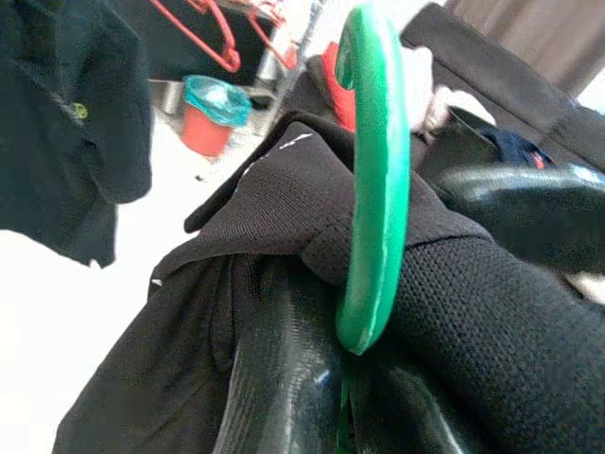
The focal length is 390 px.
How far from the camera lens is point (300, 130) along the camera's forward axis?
119 millimetres

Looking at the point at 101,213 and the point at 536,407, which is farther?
the point at 101,213

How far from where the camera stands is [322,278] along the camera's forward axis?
0.068 m

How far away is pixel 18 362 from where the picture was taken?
77.4cm

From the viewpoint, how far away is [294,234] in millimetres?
70

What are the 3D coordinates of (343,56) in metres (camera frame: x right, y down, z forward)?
(0.006, -0.029, 0.065)

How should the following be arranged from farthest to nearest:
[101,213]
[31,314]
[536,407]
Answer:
[31,314]
[101,213]
[536,407]

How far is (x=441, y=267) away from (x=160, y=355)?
0.087m

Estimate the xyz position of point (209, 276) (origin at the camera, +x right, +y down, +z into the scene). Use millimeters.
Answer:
(-27, 14, 107)

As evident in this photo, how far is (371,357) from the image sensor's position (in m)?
0.062

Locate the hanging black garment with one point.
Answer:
[79,113]

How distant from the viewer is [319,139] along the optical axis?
111 millimetres

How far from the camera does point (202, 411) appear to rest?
0.106m

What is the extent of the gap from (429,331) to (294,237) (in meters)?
0.027

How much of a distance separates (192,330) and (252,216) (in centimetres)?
4.5

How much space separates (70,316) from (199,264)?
0.944m

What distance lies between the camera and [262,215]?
84mm

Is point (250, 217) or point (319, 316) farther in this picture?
point (250, 217)
